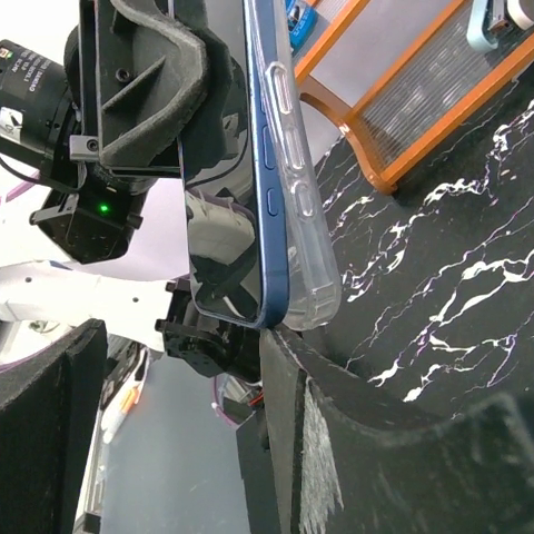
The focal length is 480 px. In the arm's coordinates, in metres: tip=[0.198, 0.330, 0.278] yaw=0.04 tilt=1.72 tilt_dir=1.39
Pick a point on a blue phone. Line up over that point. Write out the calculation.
Blue phone: at (236, 230)
Going straight down, the gripper lands: right of the image
Gap right in the image ≈ 0.033 m (as if seen from straight overhead; perspective puts the point's pixel left of the landing spot)
Gap up in the image ≈ 0.010 m
Image right, in the arm's axes = (cos(yaw), sin(yaw)) = (cos(0.04), sin(0.04)) = (0.999, 0.040)
Image up, in the arm's axes = (-sin(yaw), cos(yaw)) = (-0.040, 0.999)
Move = gap right × image right + gap up × image up = 0.033 × (0.999, 0.040) + 0.010 × (-0.040, 0.999) = (0.033, 0.011) m
Goal = tip + move = (0.198, 0.330) + (0.033, 0.011) = (0.231, 0.341) m
Distance to move = √(0.033² + 0.011²) = 0.035 m
Lined up before moving (within 0.02 m)? 0.035 ≥ 0.02, so no
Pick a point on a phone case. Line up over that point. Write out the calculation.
Phone case: at (315, 288)
Going straight down, the gripper lands: right of the image
Gap right in the image ≈ 0.039 m (as if seen from straight overhead; perspective puts the point's pixel left of the landing spot)
Gap up in the image ≈ -0.008 m
Image right, in the arm's axes = (cos(yaw), sin(yaw)) = (cos(0.04), sin(0.04)) = (0.999, 0.040)
Image up, in the arm's axes = (-sin(yaw), cos(yaw)) = (-0.040, 0.999)
Move = gap right × image right + gap up × image up = 0.039 × (0.999, 0.040) + (-0.008) × (-0.040, 0.999) = (0.039, -0.006) m
Goal = tip + move = (0.198, 0.330) + (0.039, -0.006) = (0.237, 0.324) m
Distance to move = √(0.039² + (-0.006)²) = 0.039 m
Lined up before moving (within 0.02 m)? 0.039 ≥ 0.02, so no
